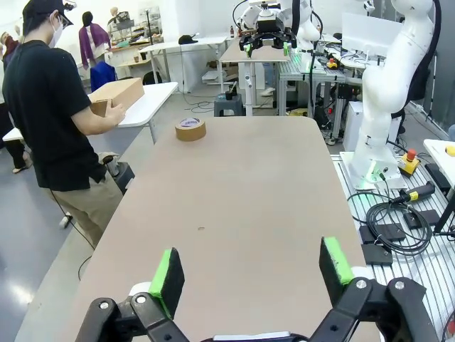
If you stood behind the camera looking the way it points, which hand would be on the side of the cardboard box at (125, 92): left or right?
left

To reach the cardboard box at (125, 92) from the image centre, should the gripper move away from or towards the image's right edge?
away from

